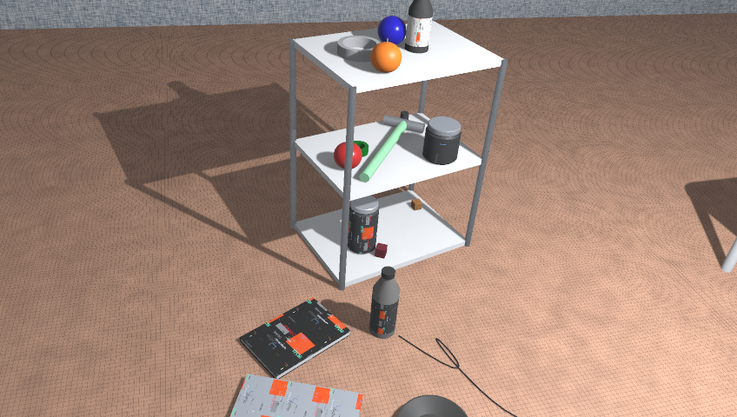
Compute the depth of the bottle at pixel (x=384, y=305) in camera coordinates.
1.34 metres.
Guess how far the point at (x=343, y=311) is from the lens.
1.46 metres.
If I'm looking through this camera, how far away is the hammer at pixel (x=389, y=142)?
1.53 metres.
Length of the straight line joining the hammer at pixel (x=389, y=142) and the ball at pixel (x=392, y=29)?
0.29 metres.
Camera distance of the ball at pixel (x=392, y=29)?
1.37 metres.
